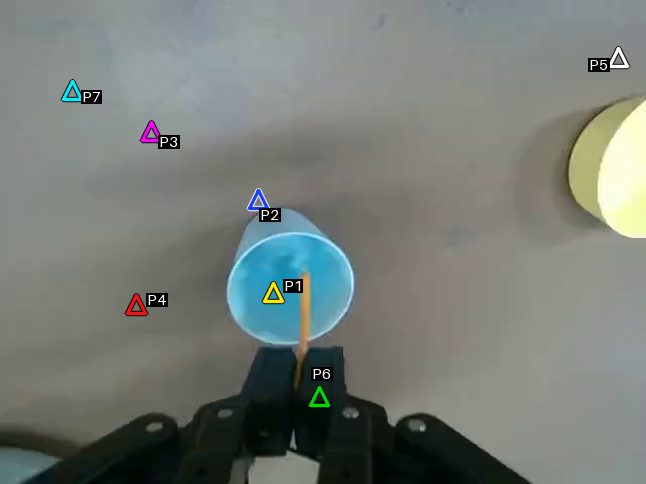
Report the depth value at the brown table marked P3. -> 26.4 cm
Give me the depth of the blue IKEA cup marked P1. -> 29.1 cm
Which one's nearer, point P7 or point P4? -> point P7
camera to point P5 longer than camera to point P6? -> yes
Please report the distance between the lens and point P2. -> 29.4 cm
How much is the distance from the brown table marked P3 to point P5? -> 36.7 cm
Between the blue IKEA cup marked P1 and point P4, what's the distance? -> 10.9 cm
